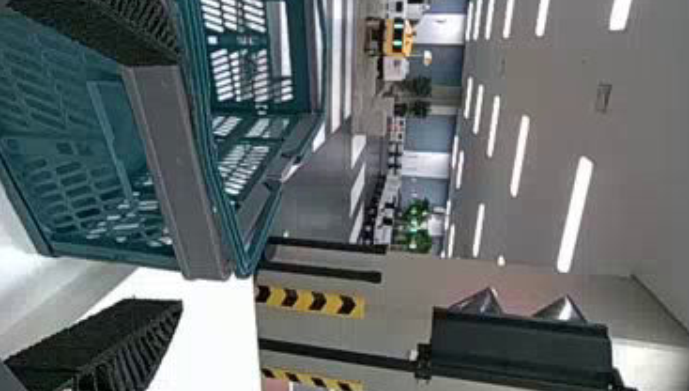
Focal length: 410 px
Which object, the spot at (136, 277) or the spot at (348, 81), has more distance to the camera? -> the spot at (348, 81)
How far is the spot at (581, 94) from me, looking through this camera? -> 4.19 metres
How far off is the spot at (312, 215) from the spot at (83, 143)? -> 4.24 metres
What's the camera depth reading for the spot at (382, 130)? -> 6.69 metres
